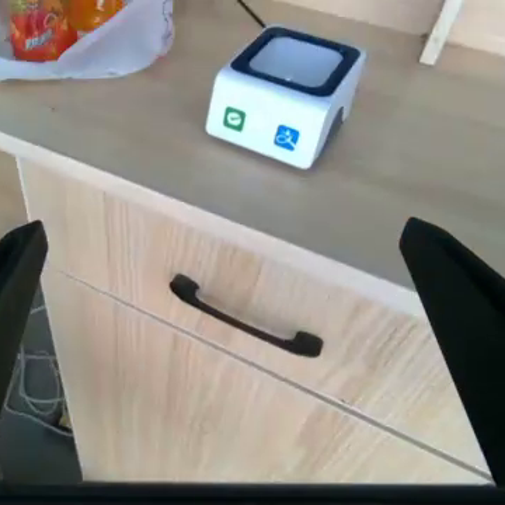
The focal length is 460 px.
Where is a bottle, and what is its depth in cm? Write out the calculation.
Position in the image: (44, 34)
Opposite edges: (10, 30), (76, 30)
Span in pixels = 76 - 10 = 66 px
True span ≈ 6.1 cm
Distance from the camera = focal length × true span / span in pixels = 460 × 6.1 / 66 = 42.5 cm
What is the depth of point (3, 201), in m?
1.377
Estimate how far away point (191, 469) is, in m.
0.684
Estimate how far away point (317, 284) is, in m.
0.317
